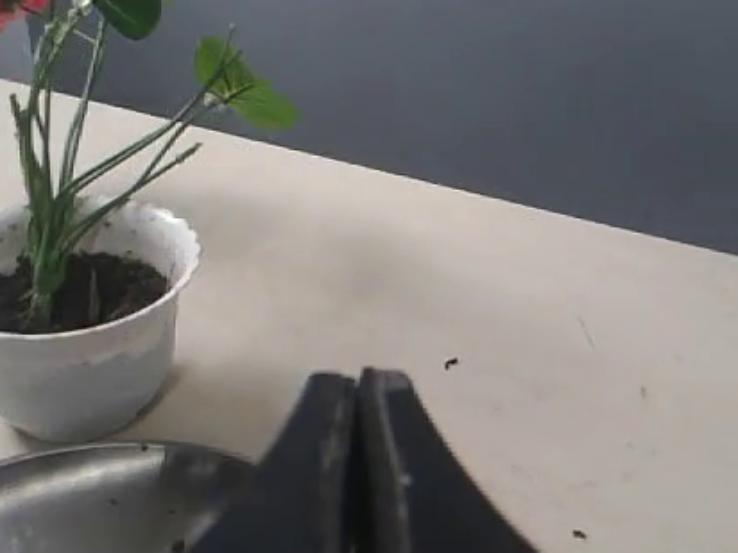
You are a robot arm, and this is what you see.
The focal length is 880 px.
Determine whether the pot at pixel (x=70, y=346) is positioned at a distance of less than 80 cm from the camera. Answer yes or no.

Yes.

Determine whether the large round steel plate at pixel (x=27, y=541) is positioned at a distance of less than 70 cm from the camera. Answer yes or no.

Yes.

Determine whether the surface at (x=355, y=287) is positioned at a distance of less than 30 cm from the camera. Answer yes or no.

No.

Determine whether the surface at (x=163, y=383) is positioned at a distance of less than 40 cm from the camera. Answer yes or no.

No.

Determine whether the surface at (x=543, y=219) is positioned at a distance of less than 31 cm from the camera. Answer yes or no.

No.

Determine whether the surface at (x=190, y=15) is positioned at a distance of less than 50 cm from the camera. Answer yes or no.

No.

